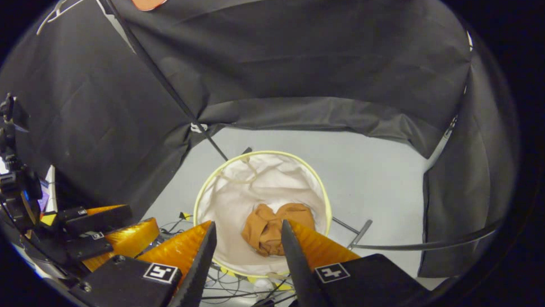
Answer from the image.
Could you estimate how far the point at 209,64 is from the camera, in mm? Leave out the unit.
757

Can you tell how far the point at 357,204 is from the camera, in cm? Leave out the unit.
71.2

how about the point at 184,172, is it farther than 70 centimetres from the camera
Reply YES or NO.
YES

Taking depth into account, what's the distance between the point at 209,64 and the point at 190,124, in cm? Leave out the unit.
49.1

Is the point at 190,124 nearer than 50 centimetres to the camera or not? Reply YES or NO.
NO

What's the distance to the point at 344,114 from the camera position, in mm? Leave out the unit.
918

